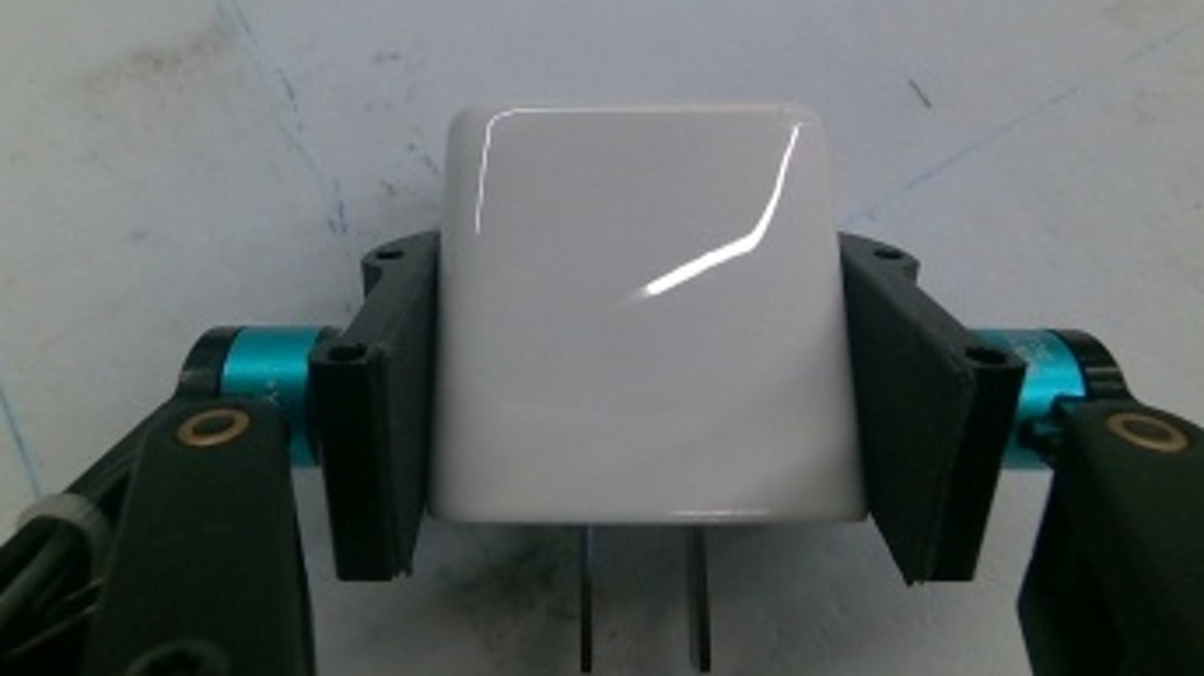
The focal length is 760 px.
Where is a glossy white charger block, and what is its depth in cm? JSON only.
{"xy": [642, 380], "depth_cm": 7.4}
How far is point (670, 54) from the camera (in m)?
0.126
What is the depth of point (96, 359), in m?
0.112
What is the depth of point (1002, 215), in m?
0.117
